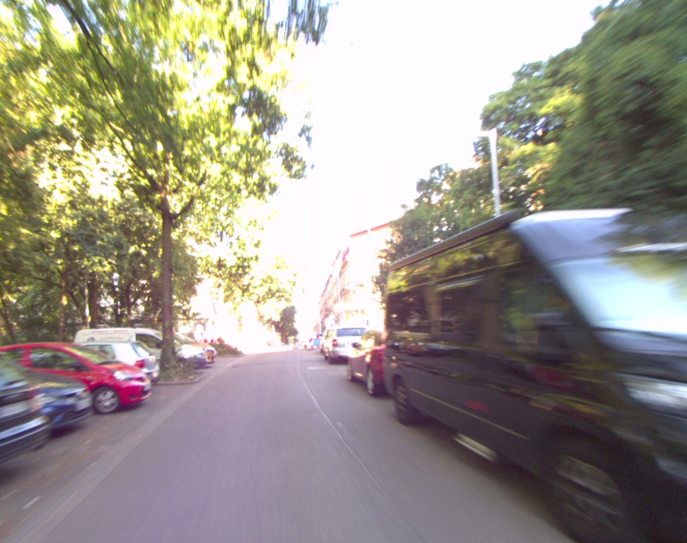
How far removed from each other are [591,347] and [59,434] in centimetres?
653

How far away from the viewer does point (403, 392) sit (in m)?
7.00

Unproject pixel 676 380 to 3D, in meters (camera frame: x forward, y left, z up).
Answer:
(3.10, -1.93, -0.67)

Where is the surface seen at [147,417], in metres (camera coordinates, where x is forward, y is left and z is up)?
(8.74, 3.98, -2.92)

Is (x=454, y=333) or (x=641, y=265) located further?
(x=454, y=333)

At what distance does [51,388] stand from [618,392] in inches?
287

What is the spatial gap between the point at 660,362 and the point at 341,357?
14.4m

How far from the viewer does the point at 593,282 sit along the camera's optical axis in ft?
12.8

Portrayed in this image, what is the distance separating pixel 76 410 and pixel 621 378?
685cm

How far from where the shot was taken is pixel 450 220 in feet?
111

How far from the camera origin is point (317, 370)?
53.4 ft

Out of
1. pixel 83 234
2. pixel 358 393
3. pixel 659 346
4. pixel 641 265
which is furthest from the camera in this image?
pixel 83 234

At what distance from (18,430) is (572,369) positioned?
4.99 meters

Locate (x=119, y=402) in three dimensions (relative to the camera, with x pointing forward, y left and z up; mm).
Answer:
(8301, 4327, -2496)

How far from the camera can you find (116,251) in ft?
75.5

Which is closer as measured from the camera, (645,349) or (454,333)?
(645,349)

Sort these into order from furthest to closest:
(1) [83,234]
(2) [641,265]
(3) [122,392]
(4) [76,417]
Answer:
(1) [83,234] > (3) [122,392] > (4) [76,417] > (2) [641,265]

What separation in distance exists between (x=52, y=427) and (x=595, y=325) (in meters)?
6.55

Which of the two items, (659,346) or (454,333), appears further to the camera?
(454,333)

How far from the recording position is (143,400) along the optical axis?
893cm

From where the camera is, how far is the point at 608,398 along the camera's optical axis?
3122 mm

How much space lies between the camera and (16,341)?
70.5 ft

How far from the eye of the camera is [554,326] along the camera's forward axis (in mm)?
3899
